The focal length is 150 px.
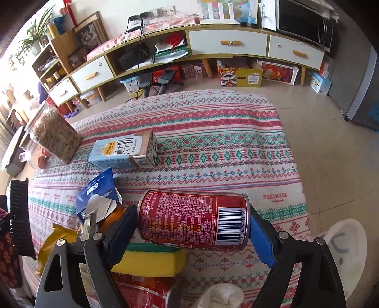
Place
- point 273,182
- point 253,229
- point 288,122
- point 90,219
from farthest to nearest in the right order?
point 288,122 > point 273,182 > point 90,219 > point 253,229

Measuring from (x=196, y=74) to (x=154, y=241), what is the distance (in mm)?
1072

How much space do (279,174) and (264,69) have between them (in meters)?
0.98

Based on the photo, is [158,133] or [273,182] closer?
[273,182]

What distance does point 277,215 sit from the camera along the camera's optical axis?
0.530ft

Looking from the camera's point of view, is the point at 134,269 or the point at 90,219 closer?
the point at 134,269

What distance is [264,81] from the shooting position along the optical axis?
821mm

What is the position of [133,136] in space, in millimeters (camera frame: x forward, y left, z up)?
(210, 87, 46)

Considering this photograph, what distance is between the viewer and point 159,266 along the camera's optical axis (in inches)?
4.02

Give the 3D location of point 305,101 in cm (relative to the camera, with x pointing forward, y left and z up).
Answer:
(69.1, -78.6, 44.3)

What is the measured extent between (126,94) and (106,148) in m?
1.01

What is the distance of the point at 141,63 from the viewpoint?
29.79 inches

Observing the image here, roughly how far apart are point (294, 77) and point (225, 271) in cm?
123.3

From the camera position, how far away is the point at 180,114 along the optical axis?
0.27 metres

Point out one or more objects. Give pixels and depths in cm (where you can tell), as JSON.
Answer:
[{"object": "yellow wrapper", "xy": [48, 246]}, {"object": "yellow-green sponge", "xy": [149, 259], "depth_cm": 10.6}, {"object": "torn blue wrapper", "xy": [97, 197], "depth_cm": 17.9}, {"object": "red drink can", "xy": [193, 220], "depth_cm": 9.3}, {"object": "light-blue milk carton", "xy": [125, 152], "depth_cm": 19.9}, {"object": "white cloth", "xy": [223, 296]}]

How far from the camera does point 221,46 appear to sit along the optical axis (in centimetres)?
63.0

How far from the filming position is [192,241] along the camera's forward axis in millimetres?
92

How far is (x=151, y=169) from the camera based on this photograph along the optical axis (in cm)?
22.1
